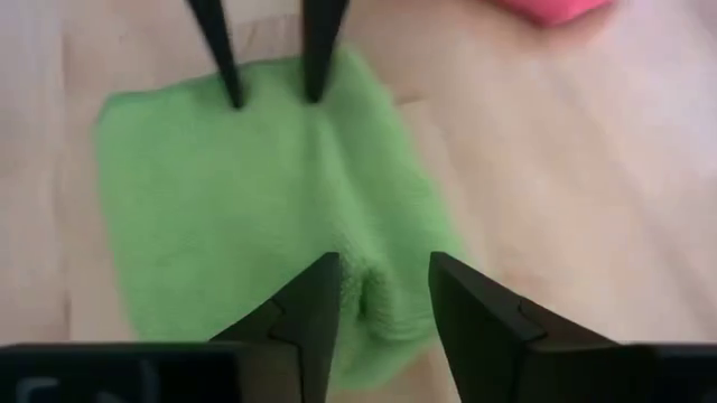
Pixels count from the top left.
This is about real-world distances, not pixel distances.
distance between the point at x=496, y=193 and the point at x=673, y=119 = 12.2 cm
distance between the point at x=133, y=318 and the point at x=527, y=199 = 18.2 cm
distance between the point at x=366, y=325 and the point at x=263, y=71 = 12.5 cm
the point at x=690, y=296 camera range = 16.8 cm
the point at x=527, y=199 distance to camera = 18.1 cm
